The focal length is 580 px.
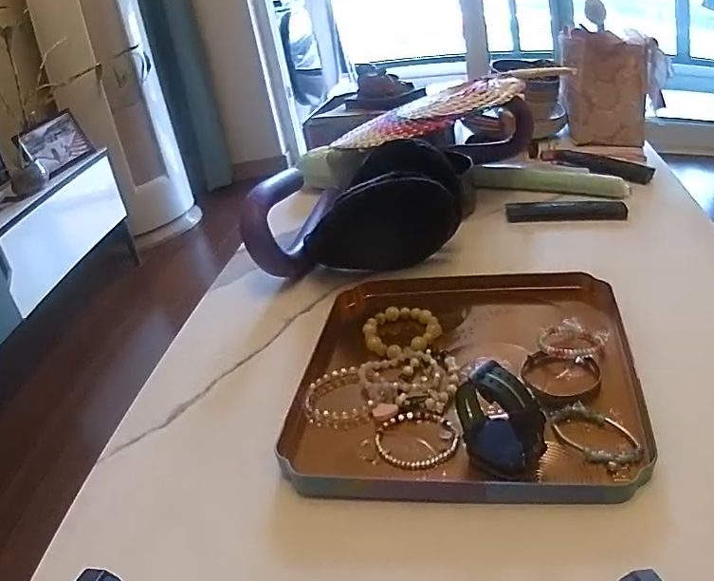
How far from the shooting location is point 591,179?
0.702 metres

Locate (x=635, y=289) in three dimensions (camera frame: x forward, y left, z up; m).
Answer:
(0.514, -0.265, 0.010)

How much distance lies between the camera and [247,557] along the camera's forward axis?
1.068ft

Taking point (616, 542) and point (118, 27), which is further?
point (118, 27)

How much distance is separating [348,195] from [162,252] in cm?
151.7

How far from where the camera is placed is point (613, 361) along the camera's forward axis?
428 mm

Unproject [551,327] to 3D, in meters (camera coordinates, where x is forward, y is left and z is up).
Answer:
(0.468, -0.162, -0.028)

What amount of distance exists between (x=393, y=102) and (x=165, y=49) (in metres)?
1.418

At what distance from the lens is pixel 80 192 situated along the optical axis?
1.534 m

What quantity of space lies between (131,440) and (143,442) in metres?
0.014

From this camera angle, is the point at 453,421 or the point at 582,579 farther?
the point at 453,421

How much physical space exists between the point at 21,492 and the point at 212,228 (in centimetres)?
116.3

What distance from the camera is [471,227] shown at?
0.669m

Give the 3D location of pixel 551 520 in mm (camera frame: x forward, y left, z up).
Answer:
(312, -116, -133)

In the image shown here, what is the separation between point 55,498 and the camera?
0.983 meters

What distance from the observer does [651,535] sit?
28.7cm

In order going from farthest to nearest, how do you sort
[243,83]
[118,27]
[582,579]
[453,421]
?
1. [243,83]
2. [118,27]
3. [453,421]
4. [582,579]

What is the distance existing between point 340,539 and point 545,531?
124 millimetres

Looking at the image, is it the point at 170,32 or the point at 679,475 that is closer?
the point at 679,475

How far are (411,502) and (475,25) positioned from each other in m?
2.096

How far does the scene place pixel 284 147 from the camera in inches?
92.13

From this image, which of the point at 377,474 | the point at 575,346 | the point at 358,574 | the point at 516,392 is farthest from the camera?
the point at 575,346

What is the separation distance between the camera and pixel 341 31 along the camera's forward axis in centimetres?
349.9
